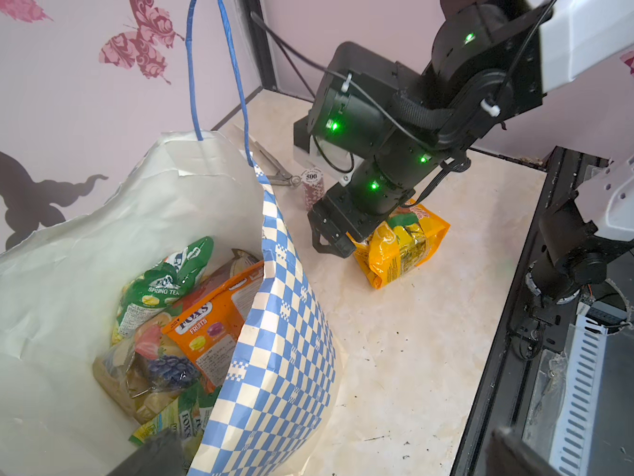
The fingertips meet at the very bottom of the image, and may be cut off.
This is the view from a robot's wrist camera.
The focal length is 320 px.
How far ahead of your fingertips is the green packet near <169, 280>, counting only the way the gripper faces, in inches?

Approximately 10 in

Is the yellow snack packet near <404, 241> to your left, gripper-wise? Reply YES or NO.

NO

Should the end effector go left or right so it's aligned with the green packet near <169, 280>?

Left

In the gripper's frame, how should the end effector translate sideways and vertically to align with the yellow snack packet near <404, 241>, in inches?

Right by 4 in and down by 3 in

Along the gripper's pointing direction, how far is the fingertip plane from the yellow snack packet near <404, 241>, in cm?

Approximately 37 cm

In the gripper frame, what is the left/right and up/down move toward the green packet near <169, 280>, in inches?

Left by 7 in and down by 4 in

